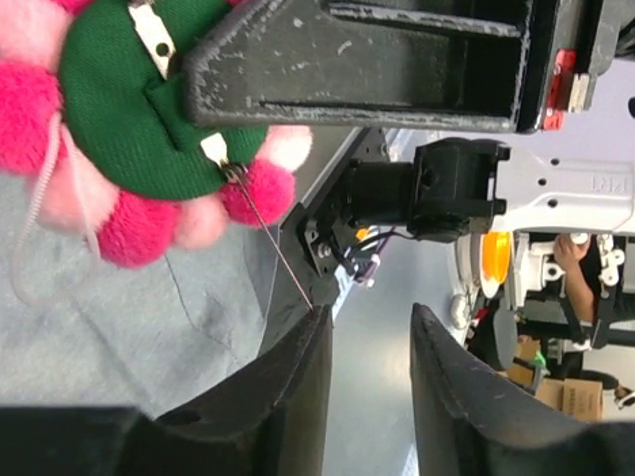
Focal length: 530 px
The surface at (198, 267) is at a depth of 34.6 cm.
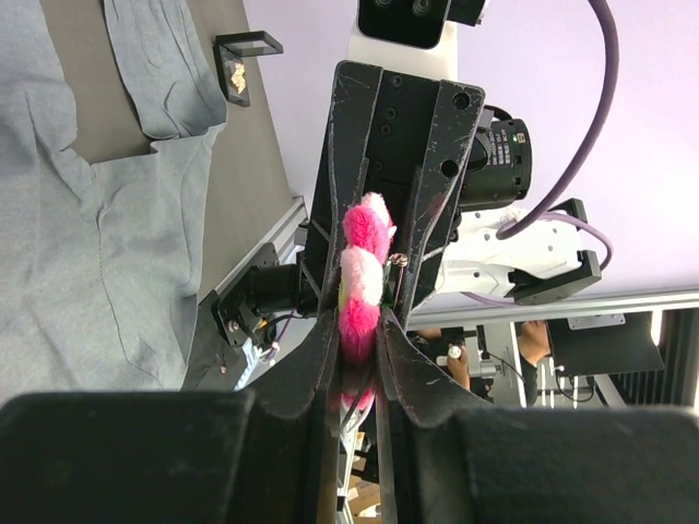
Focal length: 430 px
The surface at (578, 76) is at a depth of 67.2 cm.
